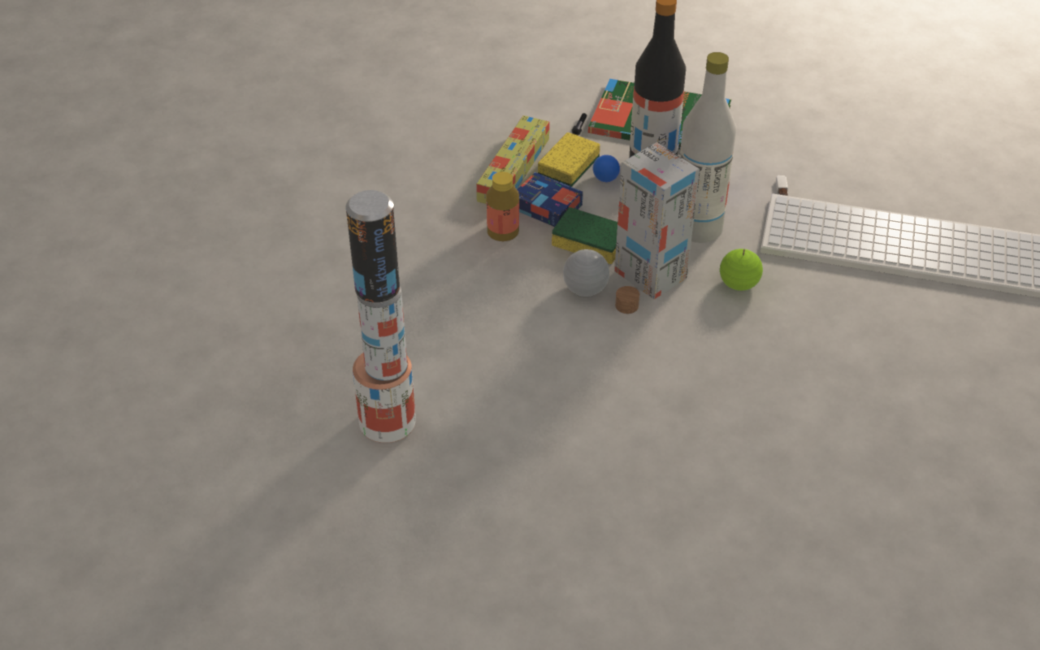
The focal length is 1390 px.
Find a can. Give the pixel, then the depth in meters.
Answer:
(373, 246), 1.565 meters

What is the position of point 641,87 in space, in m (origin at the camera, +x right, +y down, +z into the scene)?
(0.182, -0.356, 2.080)

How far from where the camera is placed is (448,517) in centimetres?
171.2

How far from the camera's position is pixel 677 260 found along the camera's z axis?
77.79 inches

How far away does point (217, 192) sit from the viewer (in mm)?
2164

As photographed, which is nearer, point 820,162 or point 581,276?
point 581,276

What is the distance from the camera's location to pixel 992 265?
202.4 cm

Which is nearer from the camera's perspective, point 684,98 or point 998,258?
point 998,258

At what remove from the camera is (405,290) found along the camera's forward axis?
6.580 feet

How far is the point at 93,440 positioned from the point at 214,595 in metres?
0.31

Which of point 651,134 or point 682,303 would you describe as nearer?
point 682,303

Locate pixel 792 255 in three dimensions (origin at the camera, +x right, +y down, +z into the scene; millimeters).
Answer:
(402, -102, 2050)

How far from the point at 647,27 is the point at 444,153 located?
512 millimetres

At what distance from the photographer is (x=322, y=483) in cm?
175.1

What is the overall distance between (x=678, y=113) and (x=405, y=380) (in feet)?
2.19

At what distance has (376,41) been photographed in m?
2.47

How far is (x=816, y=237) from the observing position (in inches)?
81.23

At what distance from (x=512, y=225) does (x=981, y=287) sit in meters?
0.69
